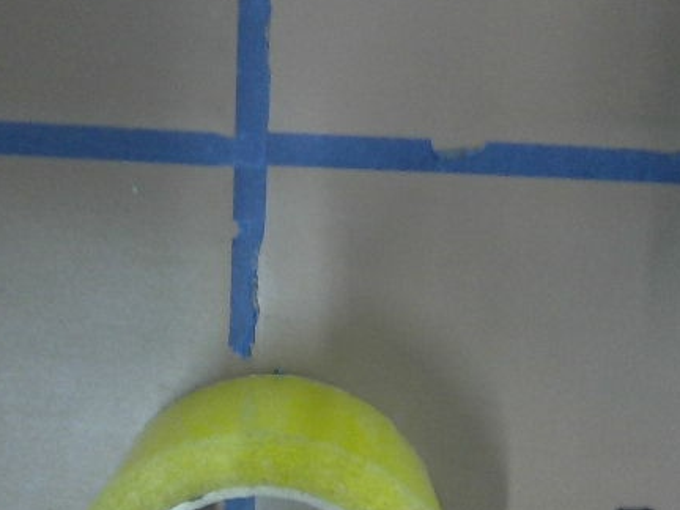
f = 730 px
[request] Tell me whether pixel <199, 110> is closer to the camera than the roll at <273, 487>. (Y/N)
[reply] N
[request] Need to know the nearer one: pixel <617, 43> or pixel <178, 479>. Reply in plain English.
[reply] Between pixel <617, 43> and pixel <178, 479>, the one more in the foreground is pixel <178, 479>.
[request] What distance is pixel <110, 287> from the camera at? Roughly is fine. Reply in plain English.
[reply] The distance between the camera and pixel <110, 287> comes out to 225 millimetres.
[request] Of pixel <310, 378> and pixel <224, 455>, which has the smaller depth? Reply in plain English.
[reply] Between pixel <310, 378> and pixel <224, 455>, the lens is nearest to pixel <224, 455>.
